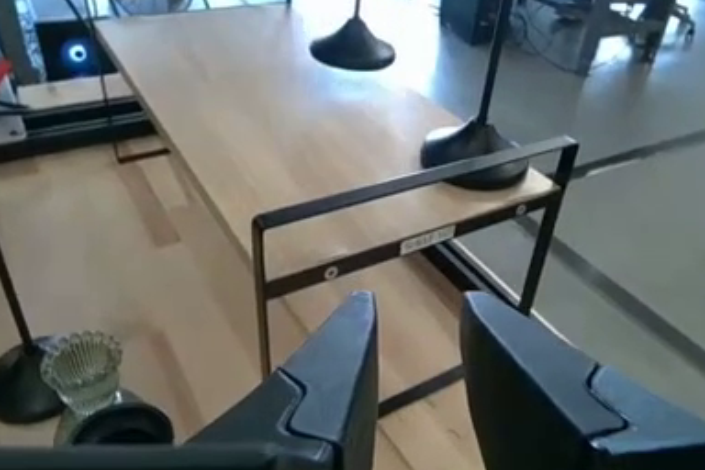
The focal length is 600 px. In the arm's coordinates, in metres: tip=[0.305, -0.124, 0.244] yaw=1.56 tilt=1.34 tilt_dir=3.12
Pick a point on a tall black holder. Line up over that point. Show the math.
Tall black holder: pixel (463, 142)
Spot straight below the gripper: below the picture
Gap right in the picture ≈ 0.048 m
Gap up in the picture ≈ 0.254 m
Picture right, in the arm's axes = (cos(yaw), sin(yaw)) = (cos(1.56), sin(1.56)) = (0.011, 1.000)
Picture up, in the arm's axes = (-sin(yaw), cos(yaw)) = (-1.000, 0.011)
Move = gap right × picture right + gap up × picture up = 0.048 × (0.011, 1.000) + 0.254 × (-1.000, 0.011) = (-0.253, 0.051) m
New position = tip + move = (0.305, -0.124) + (-0.253, 0.051) = (0.052, -0.073) m
Length of the move = √((-0.253)² + 0.051²) = 0.258 m
Already lined up (within 0.02 m)? 0.258 ≥ 0.02, so no
